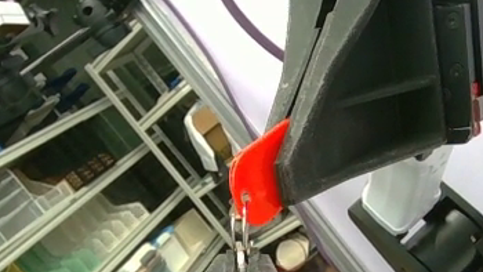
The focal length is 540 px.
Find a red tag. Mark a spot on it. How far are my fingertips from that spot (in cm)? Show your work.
Where the fingertips would meet: at (243, 262), depth ≈ 14.9 cm
Red tag: at (251, 173), depth ≈ 14.8 cm
Forward = object depth - fingertip depth = 14.8 - 14.9 = -0.1 cm
Right of the fingertips ≈ 0.2 cm
Down from the fingertips ≈ -2.4 cm
Straight-line distance = √(forward² + right² + down²) = √((-0.1)² + 0.2² + (-2.4)²) = 2.4 cm
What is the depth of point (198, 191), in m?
2.742
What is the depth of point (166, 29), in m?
0.861
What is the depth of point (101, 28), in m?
0.787
